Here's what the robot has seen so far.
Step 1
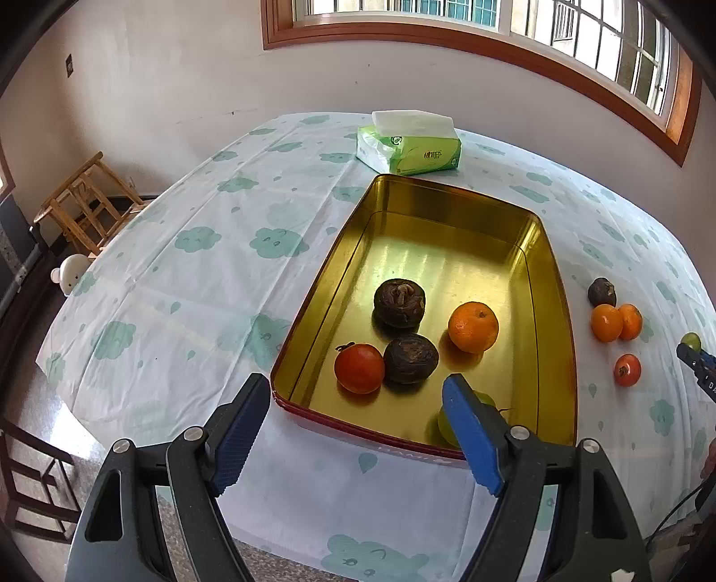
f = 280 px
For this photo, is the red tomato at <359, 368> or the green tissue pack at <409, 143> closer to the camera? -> The red tomato
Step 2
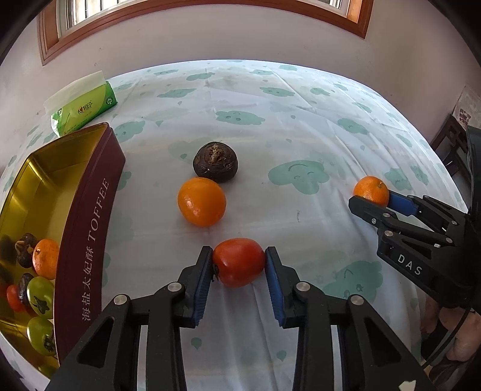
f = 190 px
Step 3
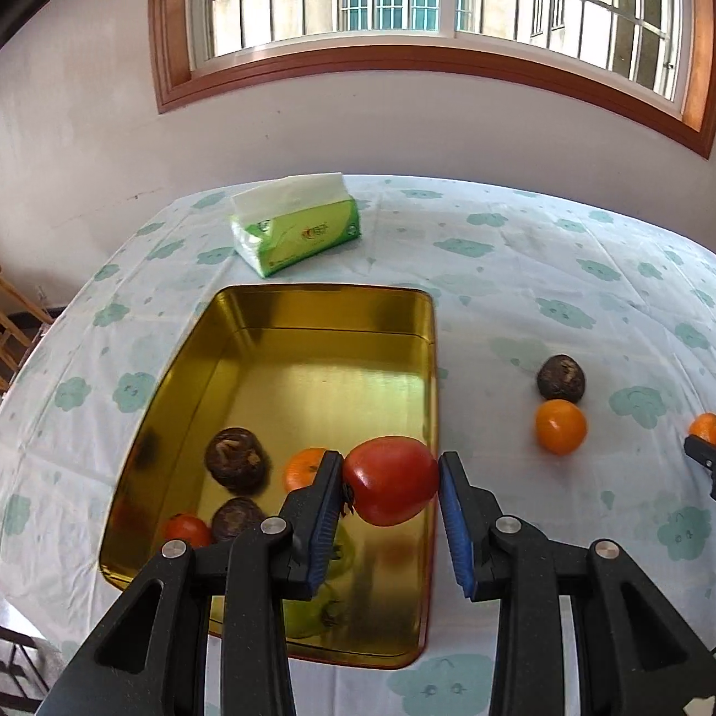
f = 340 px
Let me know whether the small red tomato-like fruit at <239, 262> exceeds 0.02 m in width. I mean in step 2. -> Yes
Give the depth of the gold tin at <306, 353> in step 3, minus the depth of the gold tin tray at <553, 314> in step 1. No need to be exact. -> 0.09 m
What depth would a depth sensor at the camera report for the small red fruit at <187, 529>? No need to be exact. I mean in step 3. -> 0.15 m
